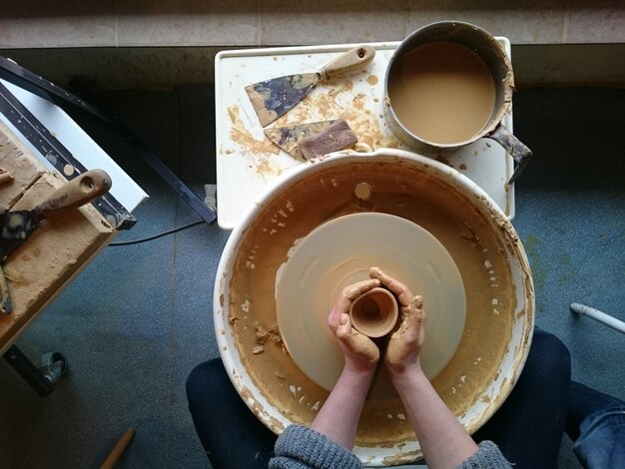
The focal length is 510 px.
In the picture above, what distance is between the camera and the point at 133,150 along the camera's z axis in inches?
66.5

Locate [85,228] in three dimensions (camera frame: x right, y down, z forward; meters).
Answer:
(-0.40, -0.01, 0.89)

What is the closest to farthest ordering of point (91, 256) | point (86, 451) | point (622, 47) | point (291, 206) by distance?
point (91, 256) → point (291, 206) → point (622, 47) → point (86, 451)

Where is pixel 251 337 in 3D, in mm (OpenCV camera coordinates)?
(-134, 226, 1109)

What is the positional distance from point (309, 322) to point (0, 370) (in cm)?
121

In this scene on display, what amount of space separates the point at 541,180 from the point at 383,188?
2.52 ft

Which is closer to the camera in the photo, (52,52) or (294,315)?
(294,315)

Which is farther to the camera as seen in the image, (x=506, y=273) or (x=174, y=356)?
(x=174, y=356)

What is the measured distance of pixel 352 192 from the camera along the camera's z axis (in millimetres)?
1127

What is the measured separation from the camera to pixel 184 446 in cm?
162

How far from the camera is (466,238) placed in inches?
43.9

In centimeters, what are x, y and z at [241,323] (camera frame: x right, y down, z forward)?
(-15, 19, 110)

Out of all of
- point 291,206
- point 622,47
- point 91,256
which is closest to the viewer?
point 91,256

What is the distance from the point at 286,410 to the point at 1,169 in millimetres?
718

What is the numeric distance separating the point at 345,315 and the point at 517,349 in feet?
1.17

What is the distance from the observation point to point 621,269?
5.31ft

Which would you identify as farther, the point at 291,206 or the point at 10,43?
the point at 10,43

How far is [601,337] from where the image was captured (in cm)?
159

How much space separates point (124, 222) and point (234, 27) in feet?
2.26

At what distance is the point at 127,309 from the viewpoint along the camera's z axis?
1.67 m

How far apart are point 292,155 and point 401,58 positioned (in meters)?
0.29

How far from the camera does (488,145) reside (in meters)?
1.04

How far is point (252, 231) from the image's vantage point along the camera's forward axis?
3.51 feet
